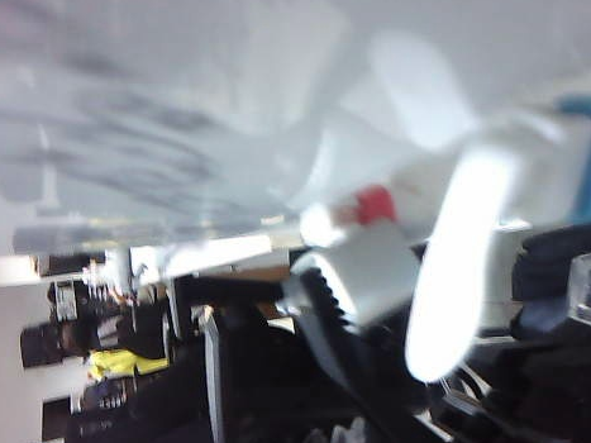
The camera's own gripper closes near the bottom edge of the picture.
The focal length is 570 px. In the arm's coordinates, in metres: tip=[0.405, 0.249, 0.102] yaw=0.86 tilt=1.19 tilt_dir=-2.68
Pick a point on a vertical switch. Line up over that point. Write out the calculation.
Vertical switch: pixel (454, 266)
Going straight down, the gripper lands at: (486, 402)
Gap right in the image ≈ -0.009 m
Gap up in the image ≈ 0.025 m
Image right, in the arm's axes = (cos(yaw), sin(yaw)) = (cos(0.86), sin(0.86)) = (0.652, 0.758)
Image up, in the arm's axes = (-sin(yaw), cos(yaw)) = (-0.758, 0.652)
Move = gap right × image right + gap up × image up = -0.009 × (0.652, 0.758) + 0.025 × (-0.758, 0.652) = (-0.025, 0.009) m
New position = tip + move = (0.405, 0.249) + (-0.025, 0.009) = (0.380, 0.258) m
Distance to move = √((-0.025)² + 0.009²) = 0.027 m
Lined up to begin with (within 0.02 m)? 0.027 ≥ 0.02, so no
